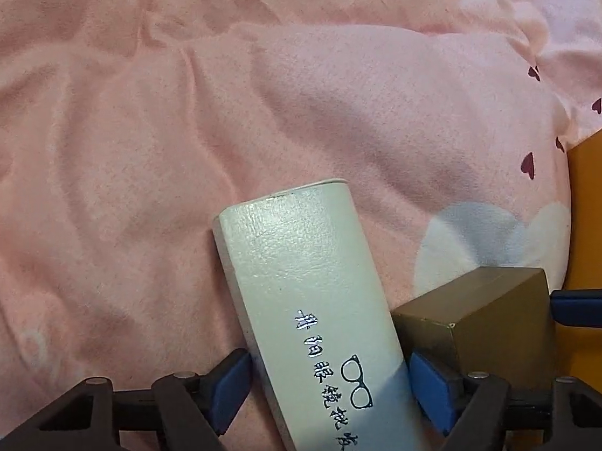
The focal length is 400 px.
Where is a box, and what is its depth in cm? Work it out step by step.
Position in the image: (304, 284)
Opposite edges: (254, 362), (390, 319)
Span in pixels = sqrt((390 - 254)**2 + (362 - 319)**2) = 143 px
Real span ~ 4.8 cm
Distance = focal length * real span / span in pixels = 400 * 4.8 / 143 = 13.4 cm
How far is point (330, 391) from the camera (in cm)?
12.7
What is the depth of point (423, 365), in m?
0.123
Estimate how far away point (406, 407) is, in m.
0.134
